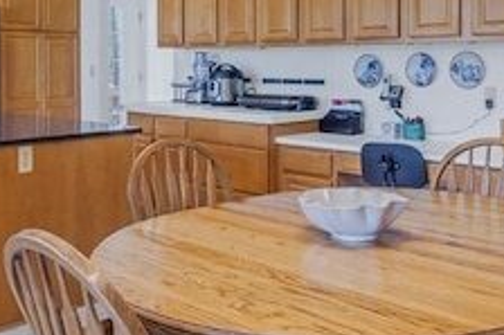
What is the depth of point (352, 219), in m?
1.83
